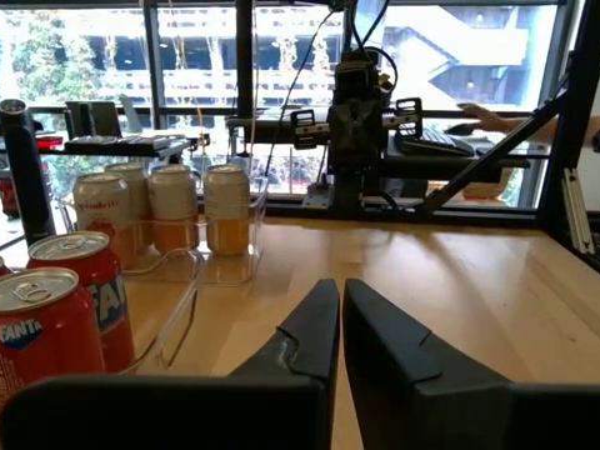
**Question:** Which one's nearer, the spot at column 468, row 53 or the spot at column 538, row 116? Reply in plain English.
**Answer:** The spot at column 538, row 116, I think.

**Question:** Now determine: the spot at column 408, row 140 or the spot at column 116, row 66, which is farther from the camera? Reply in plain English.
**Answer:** the spot at column 116, row 66

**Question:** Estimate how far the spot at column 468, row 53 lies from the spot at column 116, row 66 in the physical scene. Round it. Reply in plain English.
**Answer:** About 278 cm, straight-line.

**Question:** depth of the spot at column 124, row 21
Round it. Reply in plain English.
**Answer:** Looks like 315 cm.

